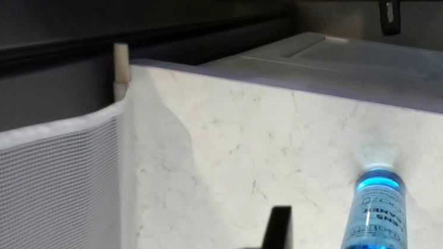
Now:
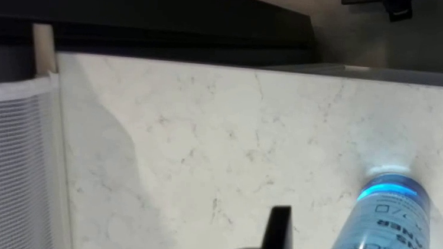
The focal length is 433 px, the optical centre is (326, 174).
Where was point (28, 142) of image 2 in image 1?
[122, 140]
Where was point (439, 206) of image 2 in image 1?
[418, 192]
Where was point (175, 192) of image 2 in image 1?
[223, 175]
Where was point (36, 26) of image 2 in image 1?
[116, 46]
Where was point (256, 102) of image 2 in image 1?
[291, 113]
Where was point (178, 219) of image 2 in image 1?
[223, 195]
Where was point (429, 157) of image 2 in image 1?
[414, 158]
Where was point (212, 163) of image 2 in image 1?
[253, 155]
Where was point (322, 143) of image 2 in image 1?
[338, 145]
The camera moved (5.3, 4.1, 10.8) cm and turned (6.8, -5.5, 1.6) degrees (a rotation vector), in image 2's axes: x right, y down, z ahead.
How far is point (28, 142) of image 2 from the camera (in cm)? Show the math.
In image 1: (122, 140)
Lens distortion: small
Without the rotation = (122, 140) rotated by (-6.8, 5.5, -1.6) degrees = (171, 197)
Shift in x = 171 - 28 = 143 px
Pixels from centre = 171 - 326 = -155 px
Depth = (focal length * move right - pixels from centre * move ahead) / shift = (433 * 5.3 - (-155) * 10.8) / 143 = (2294.9 - (-1674)) / 143 = 3968.9 / 143 = 27.8 cm
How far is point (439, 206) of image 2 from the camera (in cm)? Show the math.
In image 1: (418, 192)
Lens distortion: small
Without the rotation = (418, 192) rotated by (-6.8, 5.5, -1.6) degrees = (465, 242)
Shift in y = 242 - 206 = 36 px
Pixels from centre = 242 - 174 = 68 px
Depth = (focal length * move down - pixels from centre * move ahead) / shift = (433 * 4.1 - 68 * 10.8) / 36 = (1775.3 - 734.4) / 36 = 1040.9 / 36 = 28.9 cm
